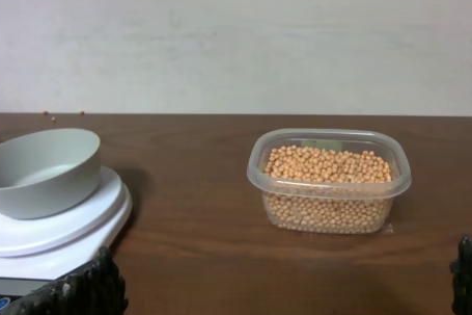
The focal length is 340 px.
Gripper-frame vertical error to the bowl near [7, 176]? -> Down 0.094 m
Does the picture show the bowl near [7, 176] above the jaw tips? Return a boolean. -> True
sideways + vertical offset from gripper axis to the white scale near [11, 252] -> Left 0.238 m and down 0.125 m
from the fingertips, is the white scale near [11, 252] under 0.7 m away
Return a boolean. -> True
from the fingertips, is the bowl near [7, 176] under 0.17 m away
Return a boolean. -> False
